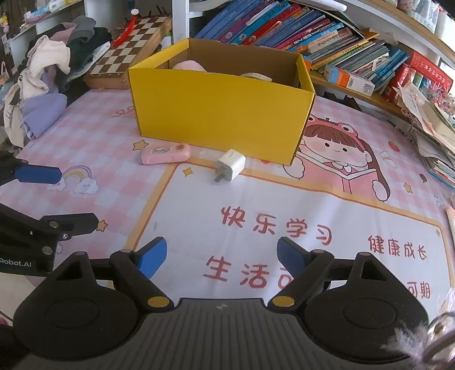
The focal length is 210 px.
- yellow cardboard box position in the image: 219,113
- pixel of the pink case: 166,153
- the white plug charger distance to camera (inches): 10
